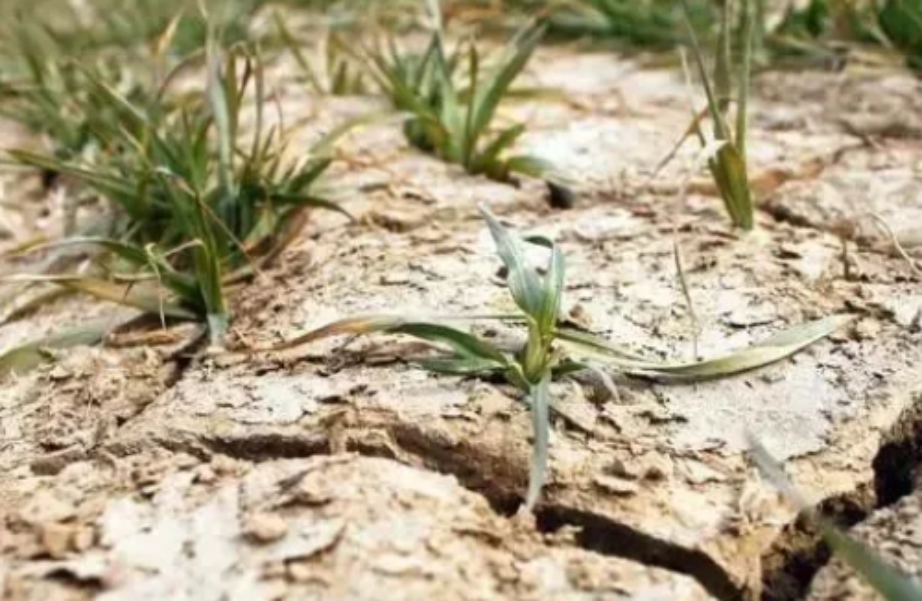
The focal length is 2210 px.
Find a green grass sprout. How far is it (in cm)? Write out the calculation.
Position in the image: (554, 341)
Opposite edges: (271, 347), (841, 325)
Size in pixels = √((841 - 271)² + (347 - 325)²) = 570 px
True size ≈ 19.0 cm
Depth = focal length · true size / size in pixels = 2210 · 19.0 / 570 = 73.7 cm
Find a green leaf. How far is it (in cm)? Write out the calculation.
Position in the image: (716, 364)
Opposite edges: (565, 345), (849, 319)
Size in pixels = √((849 - 565)² + (345 - 319)²) = 285 px
True size ≈ 9.5 cm
Depth = focal length · true size / size in pixels = 2210 · 9.5 / 285 = 73.7 cm
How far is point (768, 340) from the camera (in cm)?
75.0
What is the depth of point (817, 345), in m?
0.752
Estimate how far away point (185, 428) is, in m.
0.731
